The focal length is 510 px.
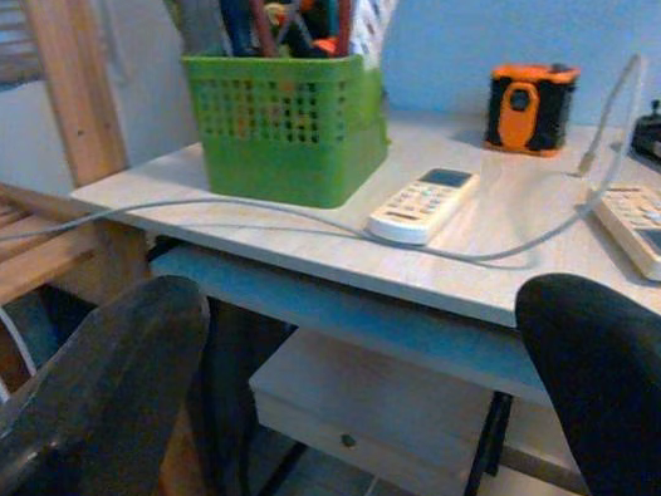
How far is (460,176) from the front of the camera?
44.8 centimetres

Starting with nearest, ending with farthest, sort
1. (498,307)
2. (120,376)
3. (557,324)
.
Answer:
1. (120,376)
2. (557,324)
3. (498,307)

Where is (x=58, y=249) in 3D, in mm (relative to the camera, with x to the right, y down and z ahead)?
(-277, 2, 510)

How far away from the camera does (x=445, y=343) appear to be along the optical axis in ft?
1.256

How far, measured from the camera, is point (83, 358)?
0.066 m

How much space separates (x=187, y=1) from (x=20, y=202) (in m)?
0.356

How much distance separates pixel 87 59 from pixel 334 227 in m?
0.287

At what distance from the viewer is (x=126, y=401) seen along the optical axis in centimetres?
6.6

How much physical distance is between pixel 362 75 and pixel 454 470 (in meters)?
0.470

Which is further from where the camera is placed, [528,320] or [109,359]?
[528,320]

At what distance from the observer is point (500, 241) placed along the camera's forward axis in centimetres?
37.5

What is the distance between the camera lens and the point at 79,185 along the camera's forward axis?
1.587ft

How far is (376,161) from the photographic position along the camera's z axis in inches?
19.94

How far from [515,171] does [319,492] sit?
726 millimetres

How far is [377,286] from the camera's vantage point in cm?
34.3

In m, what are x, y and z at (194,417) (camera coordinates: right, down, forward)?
(-0.194, 0.242, 0.714)

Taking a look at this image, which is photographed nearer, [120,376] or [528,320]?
[120,376]

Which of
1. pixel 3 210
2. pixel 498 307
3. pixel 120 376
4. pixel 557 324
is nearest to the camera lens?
pixel 120 376

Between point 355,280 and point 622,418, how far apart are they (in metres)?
0.282

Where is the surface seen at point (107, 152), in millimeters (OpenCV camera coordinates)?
(-222, -95, 501)

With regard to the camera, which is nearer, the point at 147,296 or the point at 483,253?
the point at 147,296

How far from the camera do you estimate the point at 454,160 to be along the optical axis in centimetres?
53.5

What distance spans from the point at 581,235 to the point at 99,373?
1.250 ft
